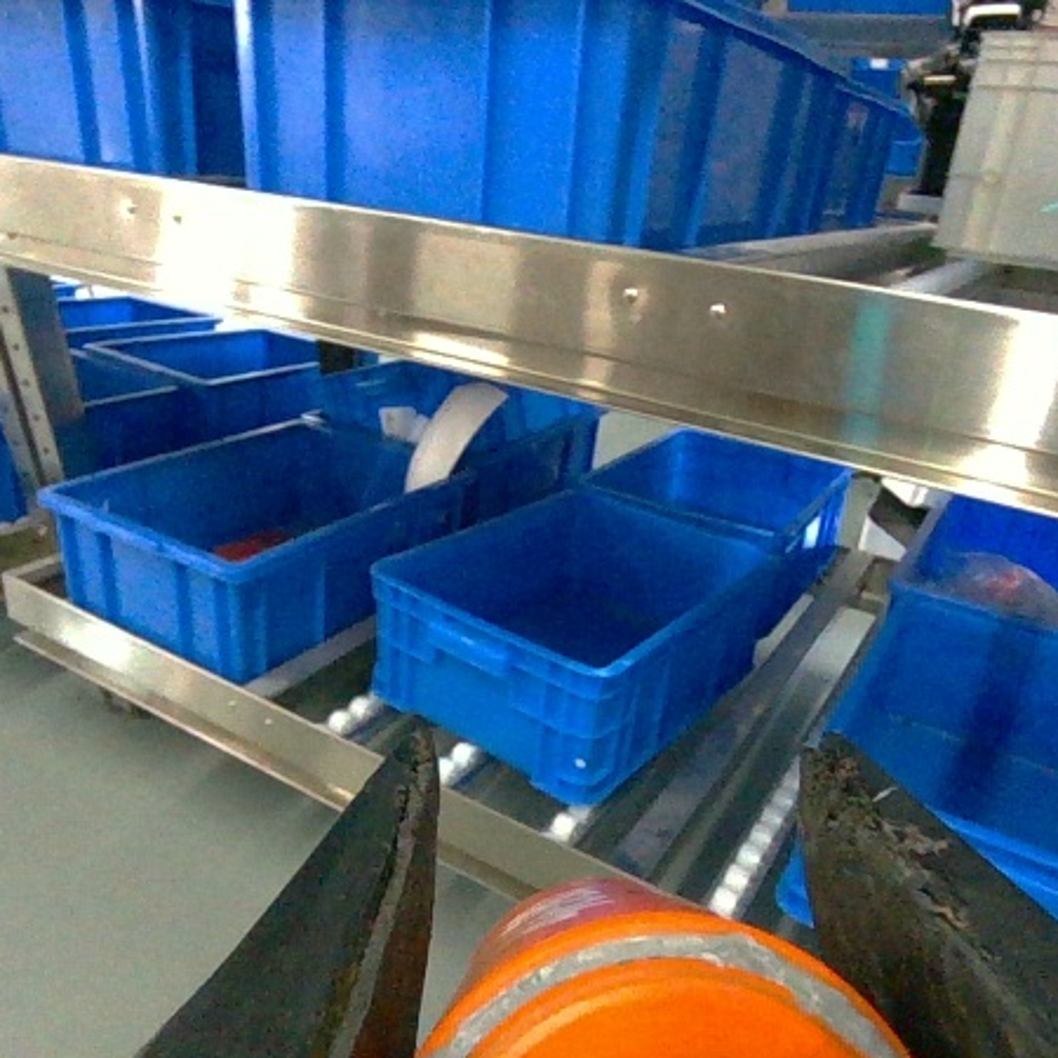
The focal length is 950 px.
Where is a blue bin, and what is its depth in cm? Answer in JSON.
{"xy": [269, 610], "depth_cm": 107.6}
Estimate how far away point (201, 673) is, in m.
1.087
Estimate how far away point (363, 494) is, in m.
1.484
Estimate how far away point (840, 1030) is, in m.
0.066
